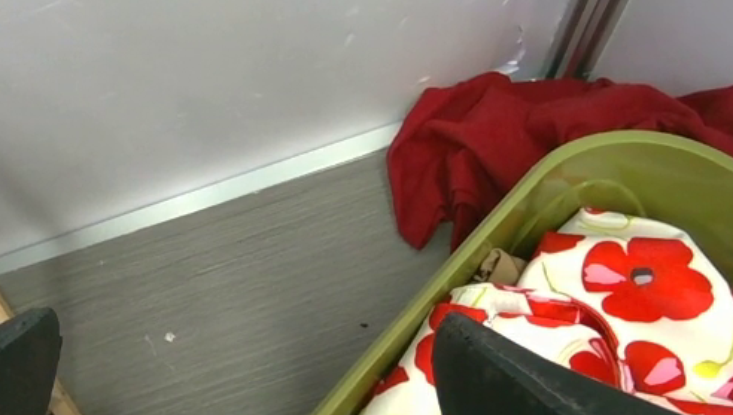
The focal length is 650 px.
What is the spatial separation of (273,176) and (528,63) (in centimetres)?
25.2

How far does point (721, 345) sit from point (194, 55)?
14.41 inches

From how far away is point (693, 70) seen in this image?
502 mm

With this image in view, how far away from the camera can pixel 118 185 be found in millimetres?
531

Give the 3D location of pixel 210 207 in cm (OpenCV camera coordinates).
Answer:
(-14.0, 0.0, 56.5)

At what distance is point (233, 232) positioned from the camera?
0.554m

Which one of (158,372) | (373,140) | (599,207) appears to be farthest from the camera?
(373,140)

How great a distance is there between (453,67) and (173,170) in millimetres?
258

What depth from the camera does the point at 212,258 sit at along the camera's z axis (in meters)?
0.543

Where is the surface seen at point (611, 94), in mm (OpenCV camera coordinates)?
(167, -78, 489)

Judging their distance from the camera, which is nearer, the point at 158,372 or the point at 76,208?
the point at 158,372

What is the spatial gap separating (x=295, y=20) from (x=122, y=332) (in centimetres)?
28.6

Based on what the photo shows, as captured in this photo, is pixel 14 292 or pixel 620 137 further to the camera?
pixel 14 292

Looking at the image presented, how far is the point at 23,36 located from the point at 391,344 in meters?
0.286

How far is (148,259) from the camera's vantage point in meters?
0.542

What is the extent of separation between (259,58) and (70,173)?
0.181m

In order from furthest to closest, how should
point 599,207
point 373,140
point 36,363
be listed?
point 373,140 → point 599,207 → point 36,363

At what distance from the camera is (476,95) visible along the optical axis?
59.4 centimetres

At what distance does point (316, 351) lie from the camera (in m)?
0.508

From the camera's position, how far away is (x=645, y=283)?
15.44 inches

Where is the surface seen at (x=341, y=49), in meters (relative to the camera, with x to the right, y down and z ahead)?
(-0.021, -0.120, 0.502)

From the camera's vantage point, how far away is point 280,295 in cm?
52.8

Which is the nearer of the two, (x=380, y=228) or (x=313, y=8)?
(x=313, y=8)
